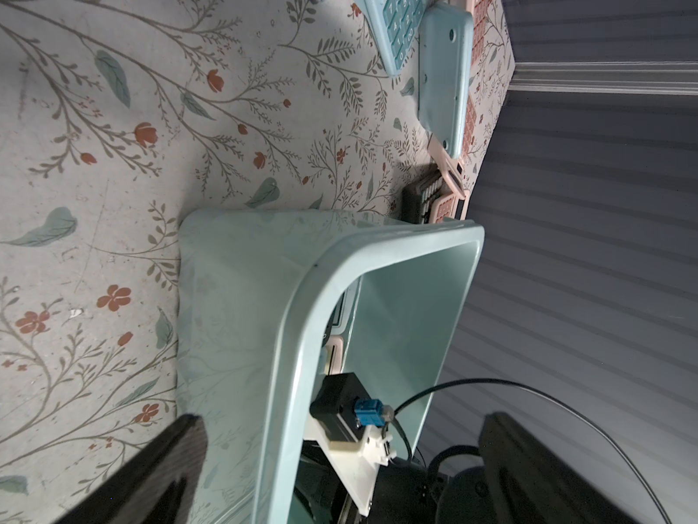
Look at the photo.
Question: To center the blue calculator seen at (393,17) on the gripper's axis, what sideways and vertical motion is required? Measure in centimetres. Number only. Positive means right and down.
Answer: (4.7, -14.9)

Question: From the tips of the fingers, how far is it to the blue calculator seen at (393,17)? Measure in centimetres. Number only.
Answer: 29.7

